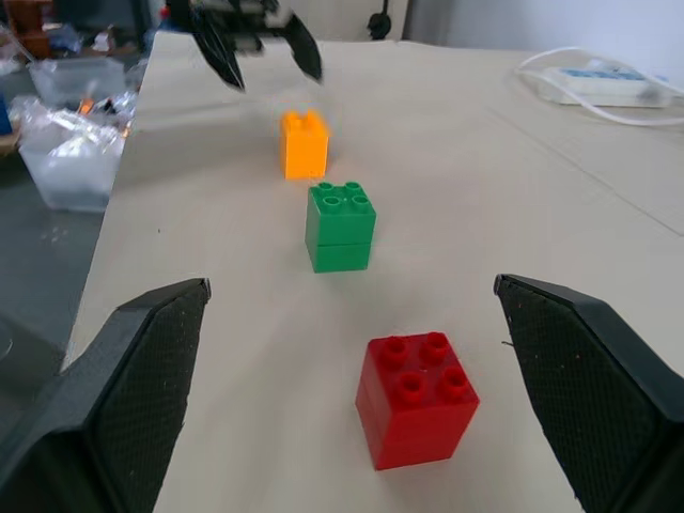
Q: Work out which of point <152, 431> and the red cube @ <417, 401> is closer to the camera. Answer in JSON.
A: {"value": "point <152, 431>"}
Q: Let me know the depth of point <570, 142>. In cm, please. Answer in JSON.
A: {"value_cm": 44.3}
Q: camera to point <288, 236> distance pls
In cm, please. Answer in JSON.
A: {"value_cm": 26.4}
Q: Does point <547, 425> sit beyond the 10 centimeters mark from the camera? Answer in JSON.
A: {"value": false}
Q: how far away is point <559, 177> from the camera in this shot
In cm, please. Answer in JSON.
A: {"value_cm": 36.8}
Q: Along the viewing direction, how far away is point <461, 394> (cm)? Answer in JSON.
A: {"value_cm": 13.8}
